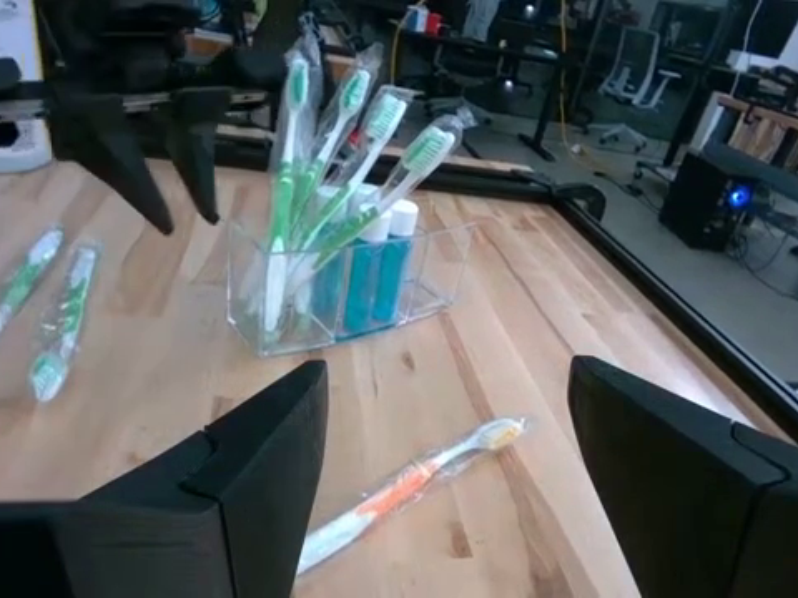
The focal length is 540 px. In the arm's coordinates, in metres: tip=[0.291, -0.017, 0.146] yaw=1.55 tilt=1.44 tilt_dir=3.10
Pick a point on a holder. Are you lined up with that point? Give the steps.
Holder: pixel (364, 296)
Spot straight below the gripper: below the picture
Error right in the picture ≈ -0.022 m
Error up in the picture ≈ 0.259 m
Picture right, in the arm's axes = (cos(yaw), sin(yaw)) = (cos(1.55), sin(1.55)) = (0.021, 1.000)
Picture up, in the arm's axes = (-sin(yaw), cos(yaw)) = (-1.000, 0.021)
Move = error right * picture right + error up * picture up = -0.022 * (0.021, 1.000) + 0.259 * (-1.000, 0.021) = (-0.259, -0.017) m
Goal = tip + move = (0.291, -0.017) + (-0.259, -0.017) = (0.032, -0.034) m
Length of the move = sqrt((-0.259)^2 + (-0.017)^2) = 0.260 m
Lined up (within 0.02 m)? 0.260 >= 0.02, so no
